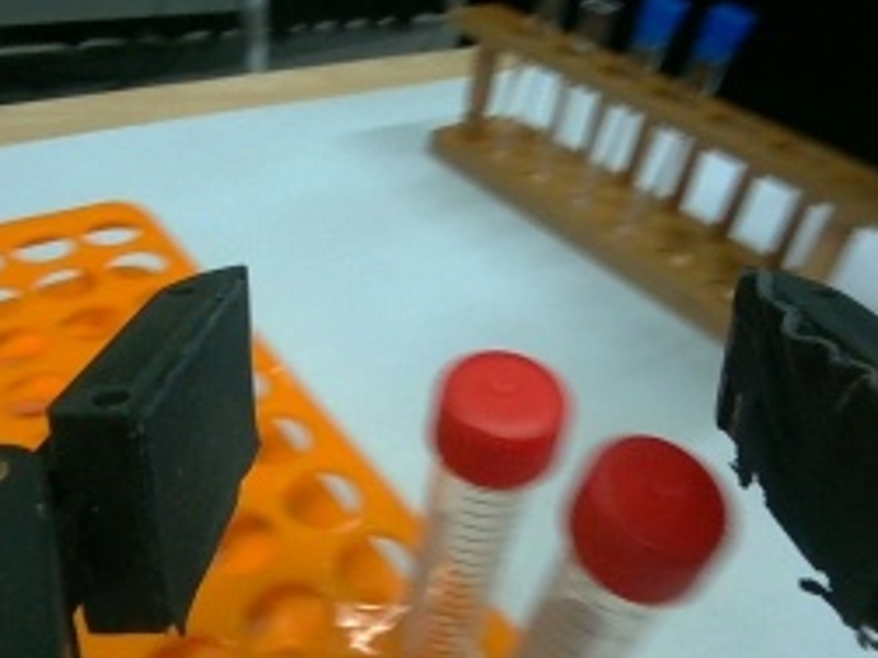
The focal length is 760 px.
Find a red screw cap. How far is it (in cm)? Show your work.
Position in the image: (498, 421)
Opposite edges: (482, 483), (514, 354)
Span in the image = √((514 − 482)² + (483 − 354)²) = 133 px
Physical span ≈ 2.1 cm
Distance from the camera = focal length × physical span ÷ span in the image = 760 × 2.1 ÷ 133 = 12.0 cm
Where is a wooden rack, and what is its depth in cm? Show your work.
Position in the image: (680, 253)
Opposite edges: (616, 267), (694, 88)
Span in the image = √((694 − 616)² + (267 − 88)²) = 195 px
Physical span ≈ 9.0 cm
Distance from the camera = focal length × physical span ÷ span in the image = 760 × 9.0 ÷ 195 = 35.1 cm
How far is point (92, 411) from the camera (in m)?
0.06
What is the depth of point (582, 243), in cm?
38.5
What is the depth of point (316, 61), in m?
2.29
